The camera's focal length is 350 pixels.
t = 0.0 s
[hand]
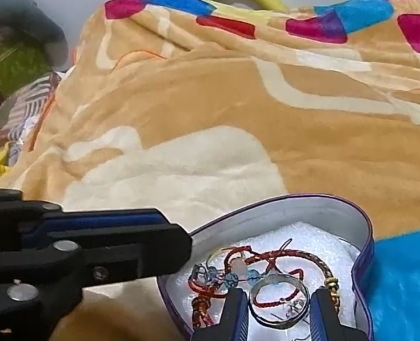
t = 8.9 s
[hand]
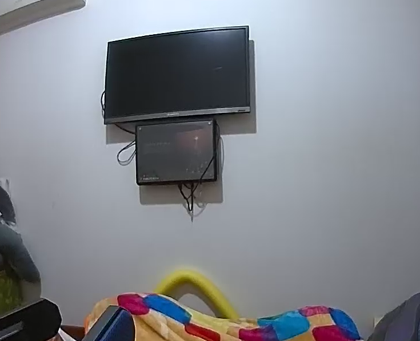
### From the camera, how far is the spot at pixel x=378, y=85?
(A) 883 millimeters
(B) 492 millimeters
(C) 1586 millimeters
(C)

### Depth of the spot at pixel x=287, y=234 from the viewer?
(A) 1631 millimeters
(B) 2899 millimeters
(A)

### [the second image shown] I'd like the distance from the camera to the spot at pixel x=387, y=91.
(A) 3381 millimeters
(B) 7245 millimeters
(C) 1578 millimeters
(C)

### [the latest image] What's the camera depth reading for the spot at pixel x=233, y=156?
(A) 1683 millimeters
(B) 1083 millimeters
(A)

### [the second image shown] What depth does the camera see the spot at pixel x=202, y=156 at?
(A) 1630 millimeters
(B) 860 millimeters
(A)

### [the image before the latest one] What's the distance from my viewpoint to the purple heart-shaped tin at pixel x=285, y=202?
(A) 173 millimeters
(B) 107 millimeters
(A)

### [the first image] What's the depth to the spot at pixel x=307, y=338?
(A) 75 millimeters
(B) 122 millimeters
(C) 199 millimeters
(B)

